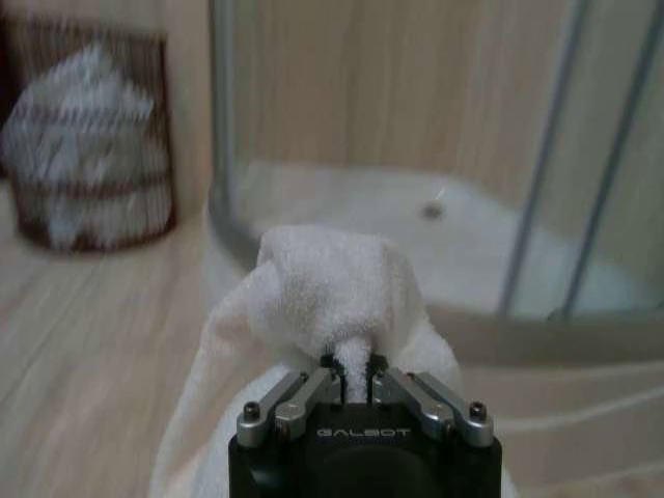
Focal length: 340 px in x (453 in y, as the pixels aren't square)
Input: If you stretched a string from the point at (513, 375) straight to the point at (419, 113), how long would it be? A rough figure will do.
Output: Best guess: 73 centimetres.
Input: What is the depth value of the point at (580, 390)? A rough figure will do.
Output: Close to 34 centimetres.
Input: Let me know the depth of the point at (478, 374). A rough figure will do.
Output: It's about 32 centimetres away.
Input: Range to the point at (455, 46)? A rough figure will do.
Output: 91 centimetres from the camera.
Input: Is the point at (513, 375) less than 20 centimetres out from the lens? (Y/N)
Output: N
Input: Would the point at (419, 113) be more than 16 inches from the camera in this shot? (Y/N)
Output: Y
